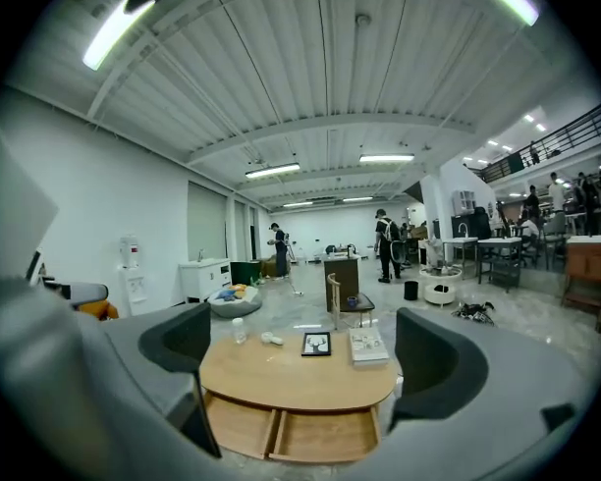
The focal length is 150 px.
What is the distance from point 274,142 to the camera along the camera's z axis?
2405 millimetres

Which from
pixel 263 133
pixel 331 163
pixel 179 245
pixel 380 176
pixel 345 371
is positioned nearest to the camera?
pixel 345 371

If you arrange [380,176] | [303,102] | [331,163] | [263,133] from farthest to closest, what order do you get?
[380,176] > [331,163] > [263,133] > [303,102]

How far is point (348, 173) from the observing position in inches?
142.18

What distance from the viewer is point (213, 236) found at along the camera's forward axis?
11.756 ft

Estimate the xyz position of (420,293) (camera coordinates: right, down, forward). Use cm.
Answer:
(202.6, 91.8, 202.2)

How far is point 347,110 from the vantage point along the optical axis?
168.0 centimetres

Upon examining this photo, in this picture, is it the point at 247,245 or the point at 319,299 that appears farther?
the point at 247,245

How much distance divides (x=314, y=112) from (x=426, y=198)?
4.21m

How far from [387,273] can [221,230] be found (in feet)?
14.64

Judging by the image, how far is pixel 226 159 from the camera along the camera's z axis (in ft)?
8.85

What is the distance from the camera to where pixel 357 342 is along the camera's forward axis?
678 millimetres

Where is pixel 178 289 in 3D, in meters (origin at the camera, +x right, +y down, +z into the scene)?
(-2.212, 0.895, 2.175)

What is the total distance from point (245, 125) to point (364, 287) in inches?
145.75

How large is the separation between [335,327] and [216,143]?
10.928 feet

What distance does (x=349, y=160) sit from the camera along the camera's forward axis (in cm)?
322.4

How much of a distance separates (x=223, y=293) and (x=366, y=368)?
2.21 metres

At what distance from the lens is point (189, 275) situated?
2.23 metres

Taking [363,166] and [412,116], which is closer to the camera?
[412,116]

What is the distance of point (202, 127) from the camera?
1.66 metres

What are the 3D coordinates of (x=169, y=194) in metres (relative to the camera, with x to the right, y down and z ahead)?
(-2.376, -0.811, 2.093)

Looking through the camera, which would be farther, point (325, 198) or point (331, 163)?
point (325, 198)

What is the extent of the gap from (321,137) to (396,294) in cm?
310.4
